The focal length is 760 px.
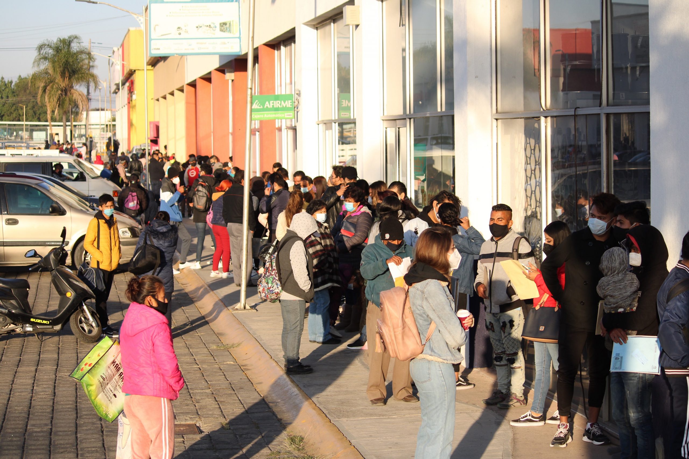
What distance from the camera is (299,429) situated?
655cm

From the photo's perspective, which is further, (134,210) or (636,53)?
(134,210)

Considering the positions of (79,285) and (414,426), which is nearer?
(414,426)

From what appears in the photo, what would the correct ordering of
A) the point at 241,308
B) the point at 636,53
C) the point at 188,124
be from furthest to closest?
1. the point at 188,124
2. the point at 241,308
3. the point at 636,53

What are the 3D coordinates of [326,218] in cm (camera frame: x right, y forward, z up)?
(-24, 1023, 15)

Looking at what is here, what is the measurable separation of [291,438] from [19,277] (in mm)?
10750

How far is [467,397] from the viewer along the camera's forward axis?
7.21 m

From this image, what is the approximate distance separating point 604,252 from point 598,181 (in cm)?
287

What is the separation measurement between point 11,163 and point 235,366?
13.9 meters

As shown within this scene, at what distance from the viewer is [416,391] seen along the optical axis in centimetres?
745

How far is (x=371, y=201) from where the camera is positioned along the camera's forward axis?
33.1ft

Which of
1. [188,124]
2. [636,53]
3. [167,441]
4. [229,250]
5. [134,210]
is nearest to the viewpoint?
[167,441]

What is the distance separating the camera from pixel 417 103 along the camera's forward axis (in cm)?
1272

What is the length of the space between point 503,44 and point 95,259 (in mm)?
6087

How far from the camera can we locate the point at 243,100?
28438 millimetres

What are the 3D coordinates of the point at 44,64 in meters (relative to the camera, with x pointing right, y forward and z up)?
(-29.08, 73.25, 15.94)

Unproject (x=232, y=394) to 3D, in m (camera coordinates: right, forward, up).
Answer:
(-1.14, 7.71, -1.68)

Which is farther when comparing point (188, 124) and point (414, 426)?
point (188, 124)

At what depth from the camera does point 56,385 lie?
26.1ft

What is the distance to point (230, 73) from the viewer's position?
28.5 metres

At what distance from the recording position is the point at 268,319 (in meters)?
10.8

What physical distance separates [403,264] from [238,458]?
2.09 m

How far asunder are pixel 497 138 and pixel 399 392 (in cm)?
431
